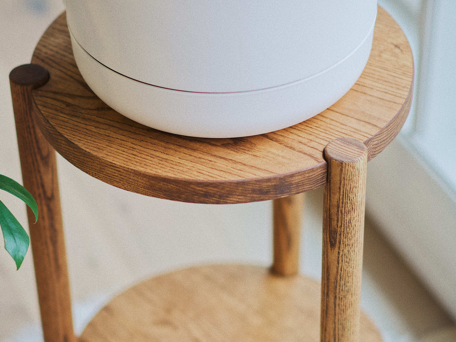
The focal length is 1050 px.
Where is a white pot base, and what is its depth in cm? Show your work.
Pixel: (221, 103)
Endpoints: (101, 99), (353, 83)
Size in pixels = sqrt((353 - 101)**2 + (99 - 83)**2) = 253 px
Actual size ~ 18.5 cm
Depth = focal length * actual size / size in pixels = 1050 * 18.5 / 253 = 76.8 cm
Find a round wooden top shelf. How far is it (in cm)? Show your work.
Pixel: (219, 158)
Endpoints: (49, 139), (403, 120)
Size in pixels = sqrt((403 - 49)**2 + (139 - 120)**2) = 355 px
Actual size ~ 27.0 cm
Depth = focal length * actual size / size in pixels = 1050 * 27.0 / 355 = 79.9 cm
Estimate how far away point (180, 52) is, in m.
0.730
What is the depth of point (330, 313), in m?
0.826
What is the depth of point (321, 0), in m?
0.718
